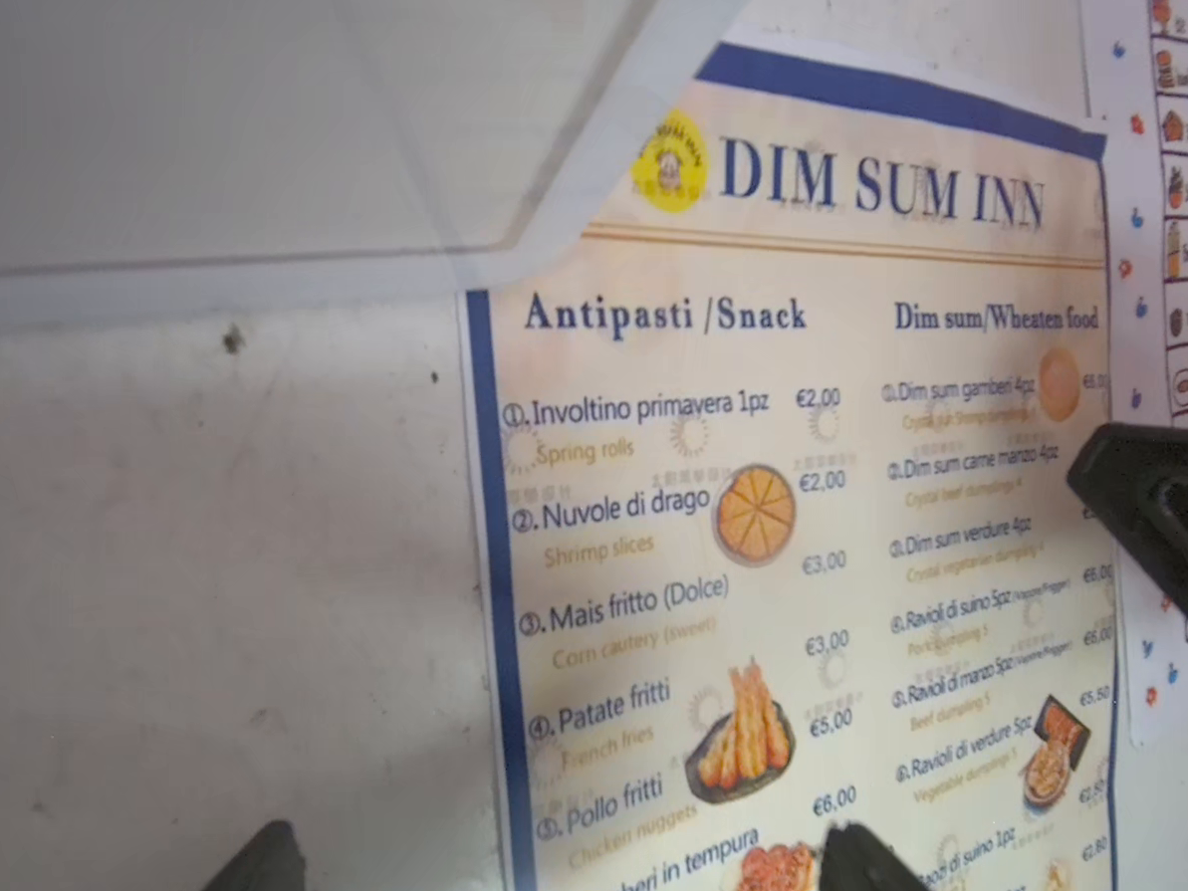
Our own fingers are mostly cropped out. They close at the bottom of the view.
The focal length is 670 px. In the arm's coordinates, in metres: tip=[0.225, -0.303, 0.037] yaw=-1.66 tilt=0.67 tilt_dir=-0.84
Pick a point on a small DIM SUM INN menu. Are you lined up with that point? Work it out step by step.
Small DIM SUM INN menu: pixel (794, 398)
Where the gripper would land if lowered vertically: (486, 787)
Offset right in the picture ~ 0.069 m
Offset up in the picture ~ 0.066 m
Picture right, in the arm's axes = (cos(yaw), sin(yaw)) = (cos(-1.66), sin(-1.66)) = (-0.089, -0.996)
Picture up, in the arm's axes = (-sin(yaw), cos(yaw)) = (0.996, -0.089)
Move = offset right * picture right + offset up * picture up = 0.069 * (-0.089, -0.996) + 0.066 * (0.996, -0.089) = (0.060, -0.075) m
New position = tip + move = (0.225, -0.303) + (0.060, -0.075) = (0.285, -0.378) m
Distance to move = sqrt(0.060**2 + (-0.075)**2) = 0.096 m
Lined up (within 0.02 m)? 0.096 >= 0.02, so no
